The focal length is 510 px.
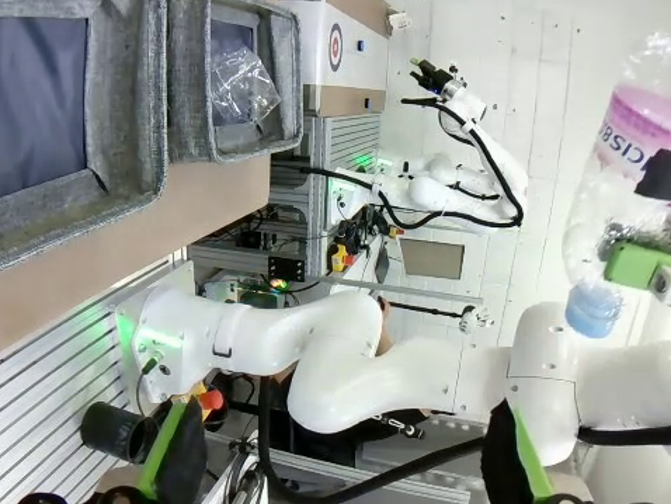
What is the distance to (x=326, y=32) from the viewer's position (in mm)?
1630

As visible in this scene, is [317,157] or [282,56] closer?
[282,56]

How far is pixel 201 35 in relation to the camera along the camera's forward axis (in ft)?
1.732

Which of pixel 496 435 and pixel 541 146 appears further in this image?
pixel 541 146

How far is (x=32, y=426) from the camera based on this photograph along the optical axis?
587 millimetres

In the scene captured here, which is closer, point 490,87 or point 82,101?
point 82,101

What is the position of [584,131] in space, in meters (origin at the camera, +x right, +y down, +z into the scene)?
(1.586, -0.789, 2.942)

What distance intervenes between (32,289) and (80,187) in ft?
0.366

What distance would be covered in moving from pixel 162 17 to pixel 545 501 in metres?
0.490

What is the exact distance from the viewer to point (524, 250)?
3.279 meters

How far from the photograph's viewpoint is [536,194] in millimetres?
3150

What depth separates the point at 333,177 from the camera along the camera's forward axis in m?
1.795

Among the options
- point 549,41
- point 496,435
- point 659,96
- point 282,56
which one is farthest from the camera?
point 549,41

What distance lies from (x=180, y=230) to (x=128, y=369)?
0.291 meters

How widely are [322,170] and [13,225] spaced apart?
56.56 inches

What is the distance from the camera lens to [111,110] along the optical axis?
0.470 m

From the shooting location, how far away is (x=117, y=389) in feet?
2.569

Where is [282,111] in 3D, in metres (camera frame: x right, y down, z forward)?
(-0.084, -0.228, 0.804)

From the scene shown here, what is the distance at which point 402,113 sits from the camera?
3.174 meters

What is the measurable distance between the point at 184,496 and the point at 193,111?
1.675 ft

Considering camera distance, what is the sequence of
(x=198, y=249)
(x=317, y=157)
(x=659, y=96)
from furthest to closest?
(x=198, y=249), (x=317, y=157), (x=659, y=96)

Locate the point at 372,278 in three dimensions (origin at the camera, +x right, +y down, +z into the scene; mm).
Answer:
(187, 133, 2557)

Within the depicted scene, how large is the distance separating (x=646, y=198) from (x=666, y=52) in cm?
6.6
